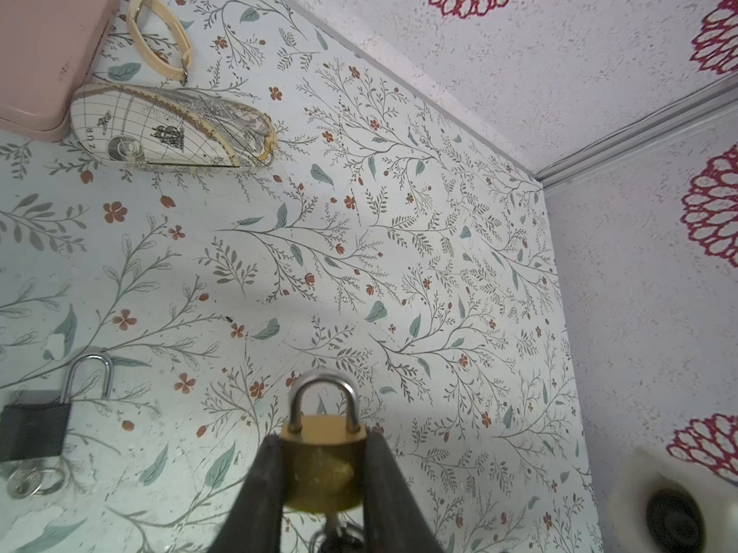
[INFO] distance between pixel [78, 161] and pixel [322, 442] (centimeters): 27.4
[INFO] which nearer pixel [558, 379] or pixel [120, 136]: pixel [120, 136]
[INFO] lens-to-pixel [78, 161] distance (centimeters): 20.7
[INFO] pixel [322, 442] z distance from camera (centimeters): 8.2
